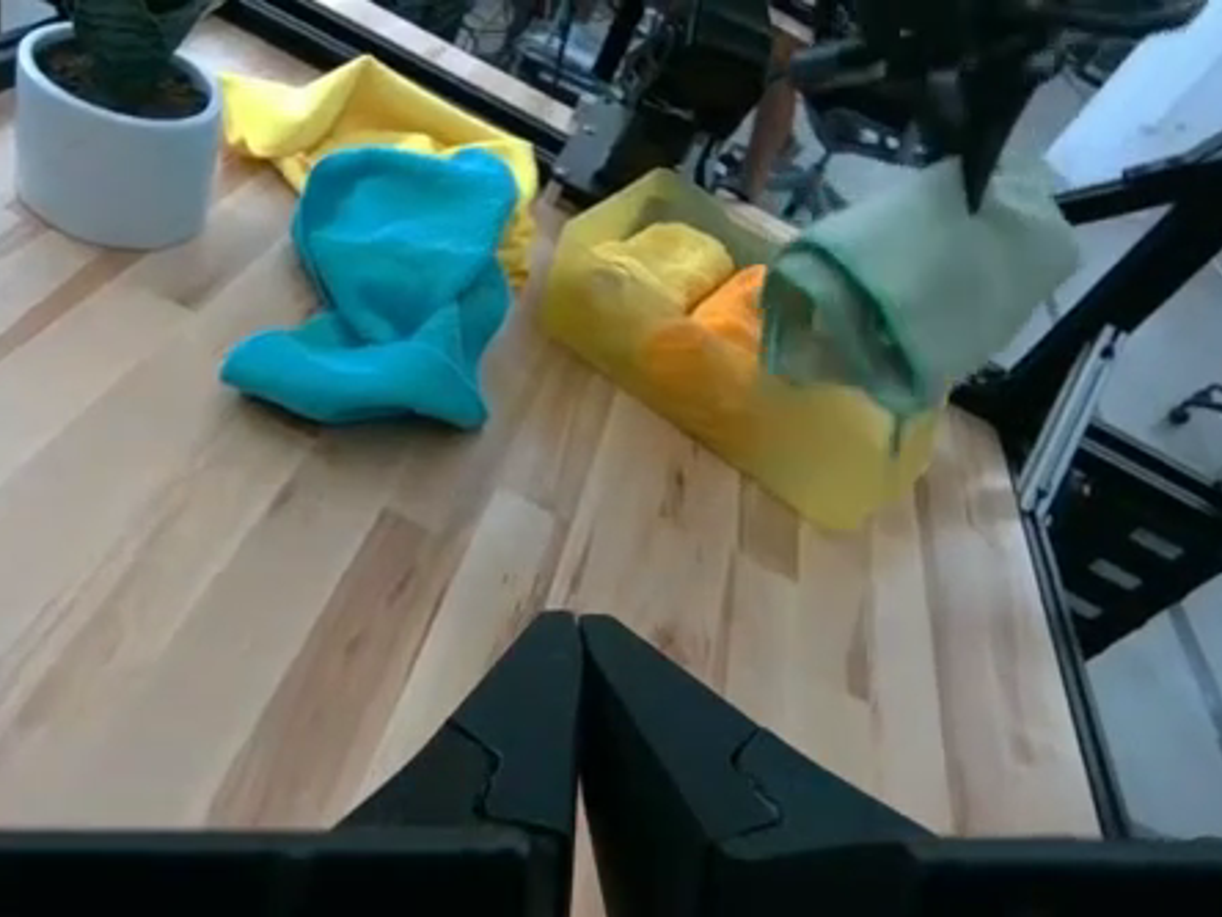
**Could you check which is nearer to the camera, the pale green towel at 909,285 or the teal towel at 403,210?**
The pale green towel.

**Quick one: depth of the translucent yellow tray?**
52.1 cm.

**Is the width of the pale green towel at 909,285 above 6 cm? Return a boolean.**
True

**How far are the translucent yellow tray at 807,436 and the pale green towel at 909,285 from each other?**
10.6 cm.

